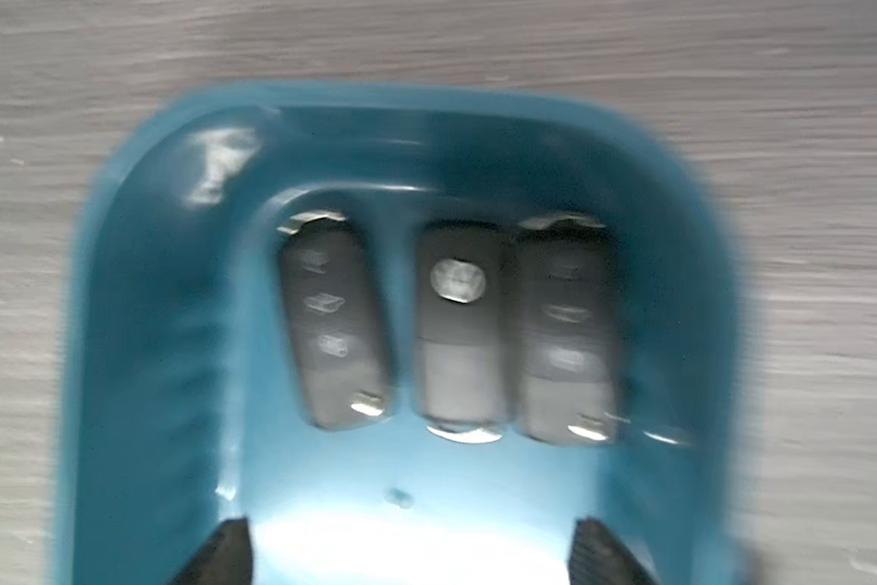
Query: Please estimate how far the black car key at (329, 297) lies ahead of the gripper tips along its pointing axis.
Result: 78 millimeters
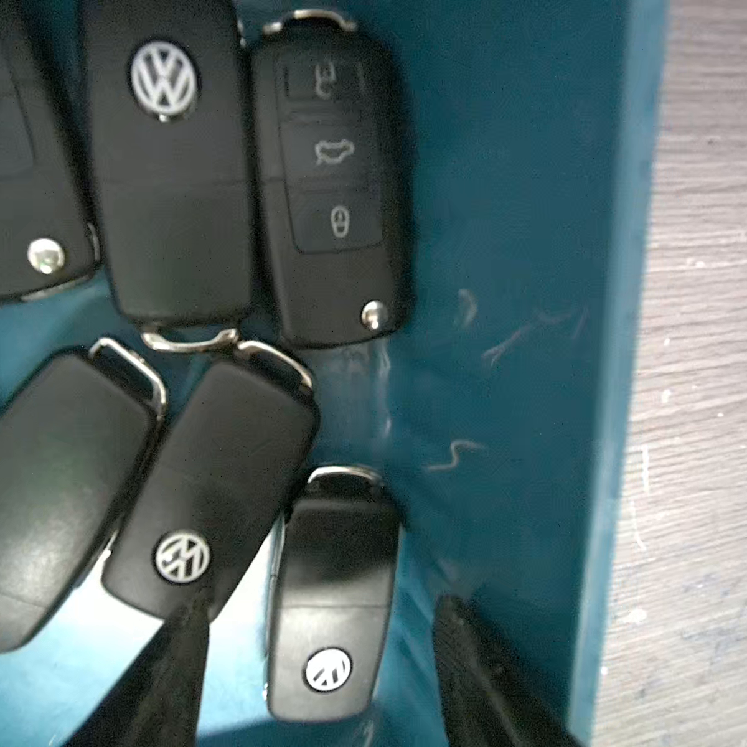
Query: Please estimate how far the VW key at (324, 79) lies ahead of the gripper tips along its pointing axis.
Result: 39 millimeters
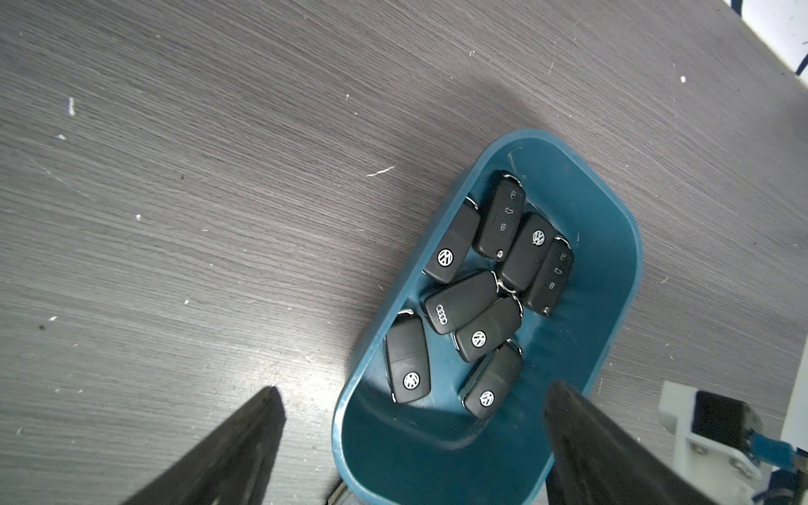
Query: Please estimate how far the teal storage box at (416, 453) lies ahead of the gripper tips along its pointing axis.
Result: 68 millimeters
